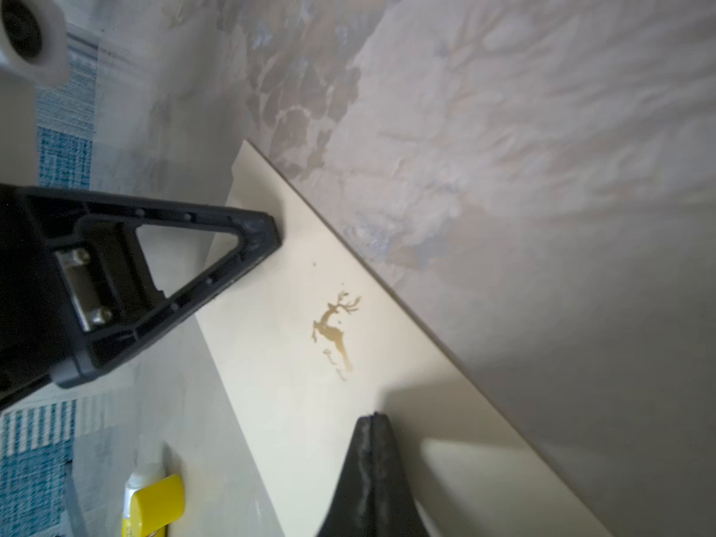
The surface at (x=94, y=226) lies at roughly 12 centimeters from the camera.
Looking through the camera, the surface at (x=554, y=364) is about 7 centimeters away.
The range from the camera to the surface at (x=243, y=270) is 13 centimeters.
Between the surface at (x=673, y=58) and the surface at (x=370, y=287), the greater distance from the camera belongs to the surface at (x=370, y=287).
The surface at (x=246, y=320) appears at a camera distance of 16 centimeters.
